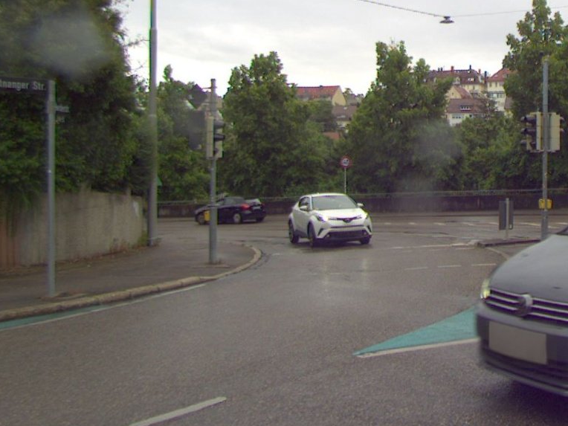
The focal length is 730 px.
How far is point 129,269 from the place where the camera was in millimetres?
14736

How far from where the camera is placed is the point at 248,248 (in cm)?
1918

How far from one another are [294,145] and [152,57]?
23101 mm

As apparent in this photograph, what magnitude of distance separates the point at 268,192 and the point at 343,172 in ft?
19.0

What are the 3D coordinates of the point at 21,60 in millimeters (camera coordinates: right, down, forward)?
(-4925, -2860, 15406)

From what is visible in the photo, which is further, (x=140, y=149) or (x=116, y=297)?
(x=140, y=149)

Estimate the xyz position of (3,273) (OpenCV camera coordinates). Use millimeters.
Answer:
(-4719, 981, 14161)

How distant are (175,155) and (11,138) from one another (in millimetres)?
36424

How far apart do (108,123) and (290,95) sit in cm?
2929

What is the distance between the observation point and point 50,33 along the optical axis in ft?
49.5

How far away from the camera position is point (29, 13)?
14.4 m

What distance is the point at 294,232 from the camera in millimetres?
24136

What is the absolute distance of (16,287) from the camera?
12171 millimetres

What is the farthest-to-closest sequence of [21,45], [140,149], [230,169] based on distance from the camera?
[230,169], [140,149], [21,45]

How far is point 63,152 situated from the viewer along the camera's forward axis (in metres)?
16.5

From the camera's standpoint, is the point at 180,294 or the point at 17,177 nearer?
the point at 180,294

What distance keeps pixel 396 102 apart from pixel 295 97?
6.81m

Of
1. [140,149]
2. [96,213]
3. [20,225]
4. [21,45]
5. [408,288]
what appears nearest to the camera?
[408,288]

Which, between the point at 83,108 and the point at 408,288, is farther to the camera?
the point at 83,108

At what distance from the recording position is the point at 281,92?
152 ft

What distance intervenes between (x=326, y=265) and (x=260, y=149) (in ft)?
106

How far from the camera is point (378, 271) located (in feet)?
42.9

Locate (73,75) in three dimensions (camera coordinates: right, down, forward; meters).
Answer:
(-4.03, -2.64, 15.59)
